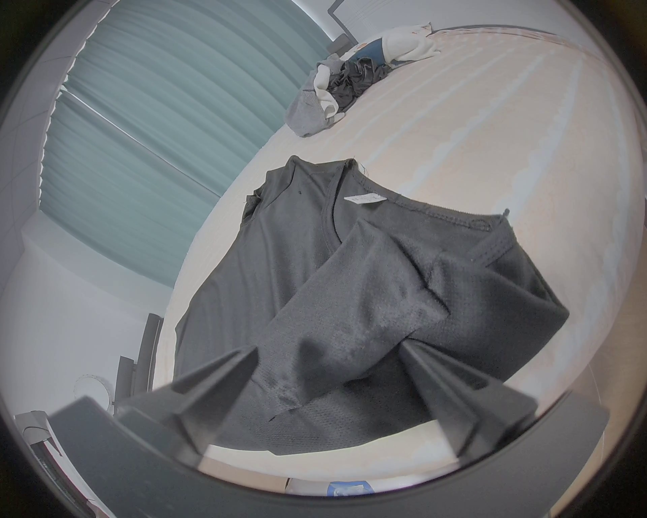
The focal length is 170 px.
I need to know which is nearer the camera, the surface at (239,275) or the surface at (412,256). surface at (412,256)
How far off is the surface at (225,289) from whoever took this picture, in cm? 28
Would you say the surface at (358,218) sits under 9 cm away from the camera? no
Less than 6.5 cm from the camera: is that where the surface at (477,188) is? no
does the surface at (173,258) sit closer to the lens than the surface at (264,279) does no
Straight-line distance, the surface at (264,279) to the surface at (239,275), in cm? 8
